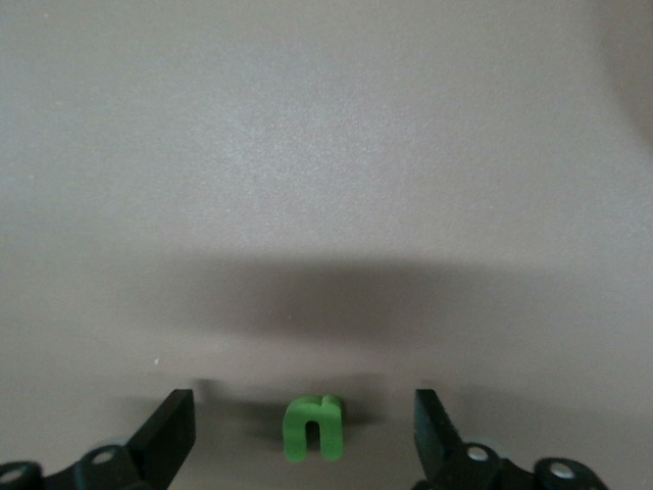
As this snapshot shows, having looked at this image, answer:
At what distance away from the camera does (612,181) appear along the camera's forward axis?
6.18 inches

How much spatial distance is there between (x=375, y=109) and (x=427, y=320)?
3.40 inches

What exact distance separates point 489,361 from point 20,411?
195 millimetres

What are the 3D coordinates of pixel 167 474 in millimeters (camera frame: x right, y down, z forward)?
(-53, 73, 127)

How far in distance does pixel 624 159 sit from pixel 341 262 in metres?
0.12

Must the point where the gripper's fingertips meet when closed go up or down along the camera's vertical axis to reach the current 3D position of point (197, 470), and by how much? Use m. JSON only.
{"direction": "down", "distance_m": 0.031}

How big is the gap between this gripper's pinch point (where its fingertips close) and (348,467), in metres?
0.03

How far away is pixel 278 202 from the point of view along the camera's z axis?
0.516 ft

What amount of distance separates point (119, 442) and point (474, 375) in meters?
0.15

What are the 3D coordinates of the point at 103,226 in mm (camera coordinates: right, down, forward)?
(-91, -9, 158)

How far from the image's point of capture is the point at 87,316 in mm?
160

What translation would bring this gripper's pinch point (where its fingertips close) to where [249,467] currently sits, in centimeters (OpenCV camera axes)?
(-2.3, 2.9, 0.1)

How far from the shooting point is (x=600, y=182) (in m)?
0.16

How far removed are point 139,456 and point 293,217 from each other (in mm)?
94

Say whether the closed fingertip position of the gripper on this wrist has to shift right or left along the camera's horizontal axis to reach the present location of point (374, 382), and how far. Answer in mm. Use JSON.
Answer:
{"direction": "right", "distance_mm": 29}

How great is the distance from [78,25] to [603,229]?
22.3 centimetres

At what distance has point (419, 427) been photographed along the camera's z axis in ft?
0.46

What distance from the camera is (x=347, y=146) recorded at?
15.6cm

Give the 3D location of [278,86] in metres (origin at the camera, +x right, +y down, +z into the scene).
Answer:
(-0.020, -0.064, 0.154)

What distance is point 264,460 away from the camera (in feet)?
0.54

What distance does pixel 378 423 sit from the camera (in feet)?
0.54

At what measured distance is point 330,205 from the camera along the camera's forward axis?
157mm
